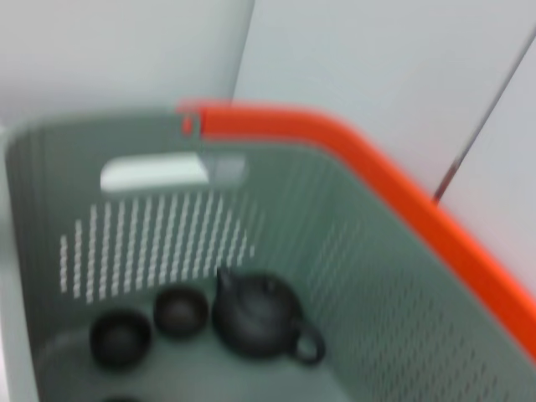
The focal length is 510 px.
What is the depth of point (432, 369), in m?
0.37
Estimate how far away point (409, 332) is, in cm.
38.3
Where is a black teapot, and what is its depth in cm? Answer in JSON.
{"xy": [257, 316], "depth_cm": 43.1}
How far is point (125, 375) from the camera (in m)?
0.40
